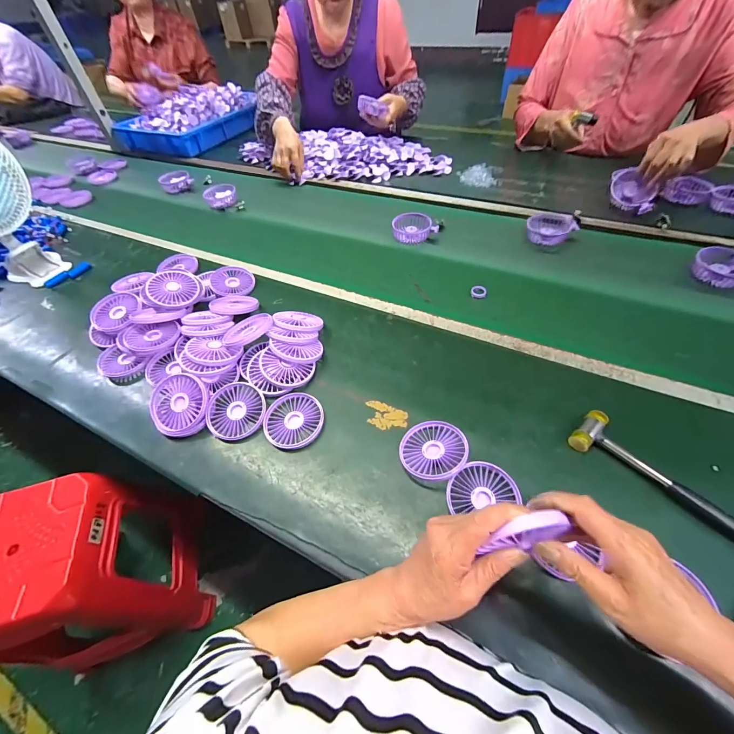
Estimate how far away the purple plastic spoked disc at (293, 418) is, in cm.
50.0
